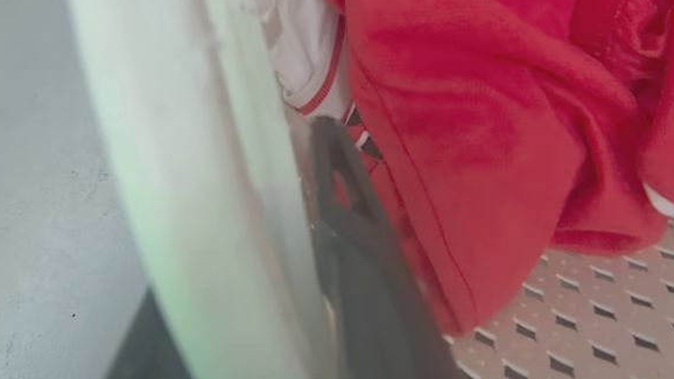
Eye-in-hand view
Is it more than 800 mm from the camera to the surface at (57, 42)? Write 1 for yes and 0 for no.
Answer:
0
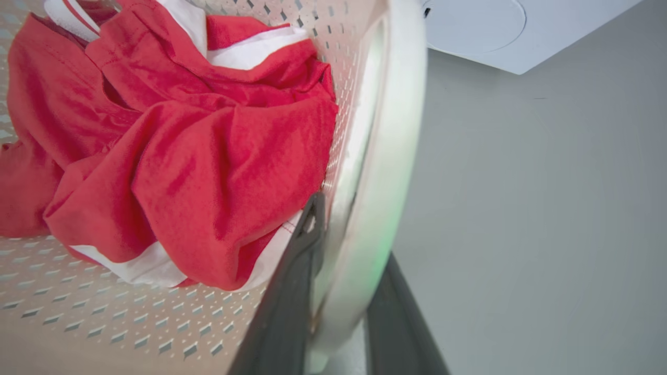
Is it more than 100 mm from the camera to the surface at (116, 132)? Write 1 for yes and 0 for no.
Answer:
1
